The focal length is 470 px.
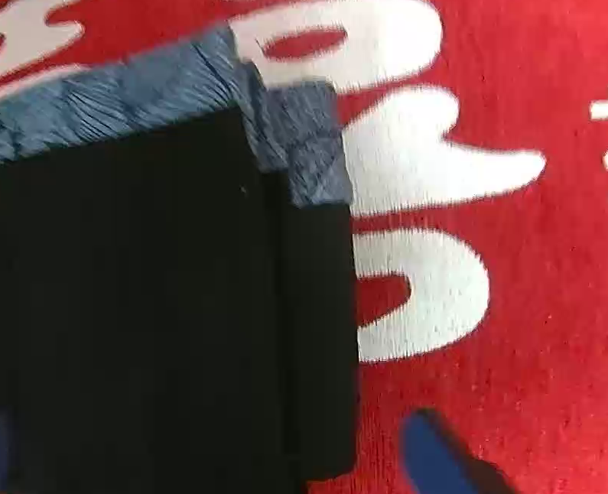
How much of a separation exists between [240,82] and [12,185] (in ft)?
0.312

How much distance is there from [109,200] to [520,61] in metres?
0.197

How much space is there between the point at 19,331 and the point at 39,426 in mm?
37

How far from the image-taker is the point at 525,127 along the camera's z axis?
19.5 cm

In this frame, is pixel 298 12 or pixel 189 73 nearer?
pixel 189 73

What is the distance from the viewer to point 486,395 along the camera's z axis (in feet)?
0.605

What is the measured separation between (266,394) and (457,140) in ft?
0.452

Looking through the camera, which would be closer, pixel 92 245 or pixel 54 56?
pixel 92 245

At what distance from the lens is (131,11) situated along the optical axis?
0.770ft

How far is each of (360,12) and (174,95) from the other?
121 millimetres

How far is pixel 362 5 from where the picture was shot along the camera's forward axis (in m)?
0.212

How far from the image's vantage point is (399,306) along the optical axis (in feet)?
0.634

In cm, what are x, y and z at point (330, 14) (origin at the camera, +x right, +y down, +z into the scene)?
(1.8, -11.5, 21.3)

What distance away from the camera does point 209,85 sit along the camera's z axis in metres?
0.139

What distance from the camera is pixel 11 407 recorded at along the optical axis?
14.5 centimetres

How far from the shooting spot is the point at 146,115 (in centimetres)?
14.4

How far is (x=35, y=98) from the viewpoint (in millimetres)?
153

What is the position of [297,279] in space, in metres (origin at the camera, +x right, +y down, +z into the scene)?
(-0.002, 0.010, 0.146)

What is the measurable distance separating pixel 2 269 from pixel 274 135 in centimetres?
11.3

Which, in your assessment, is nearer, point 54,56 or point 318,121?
point 318,121

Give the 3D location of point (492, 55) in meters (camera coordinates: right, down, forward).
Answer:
(0.095, -0.092, 0.201)
